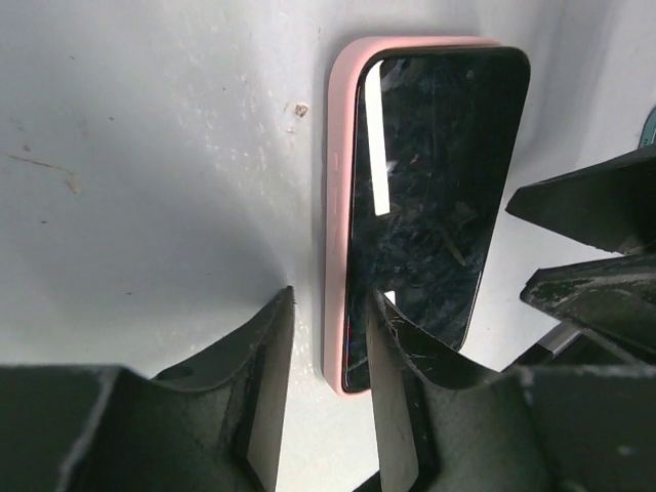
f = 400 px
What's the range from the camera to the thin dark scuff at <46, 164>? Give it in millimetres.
92
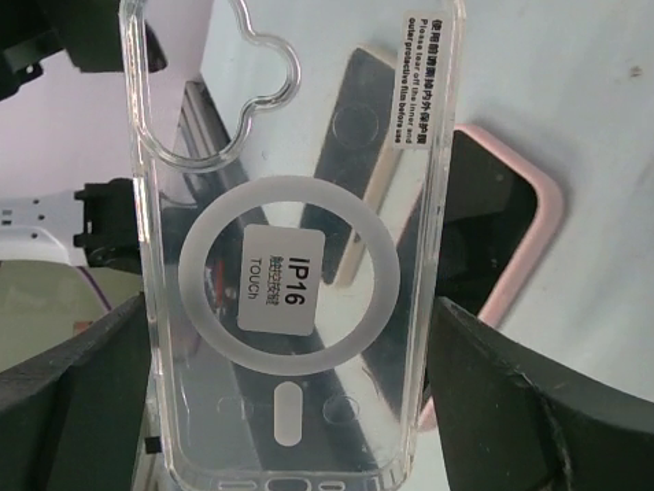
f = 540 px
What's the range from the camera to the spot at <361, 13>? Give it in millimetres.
113
